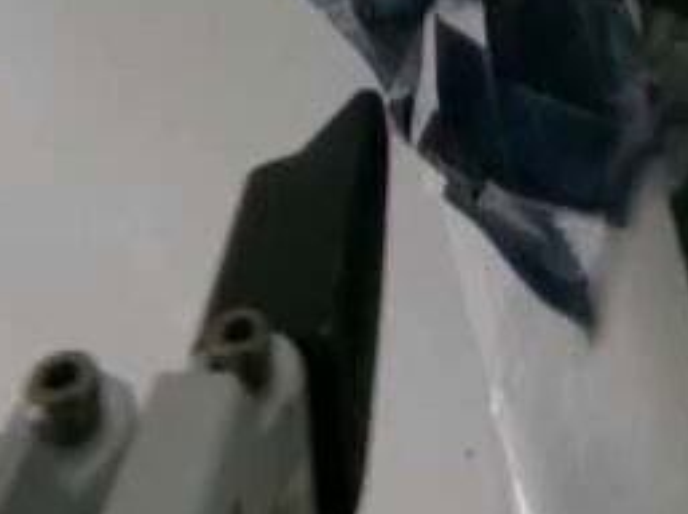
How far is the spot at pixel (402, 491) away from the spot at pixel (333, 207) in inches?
6.3

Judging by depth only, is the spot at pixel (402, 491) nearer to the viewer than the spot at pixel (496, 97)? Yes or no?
No

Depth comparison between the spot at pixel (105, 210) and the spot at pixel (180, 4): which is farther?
spot at pixel (105, 210)

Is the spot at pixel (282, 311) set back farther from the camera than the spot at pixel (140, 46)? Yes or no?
No

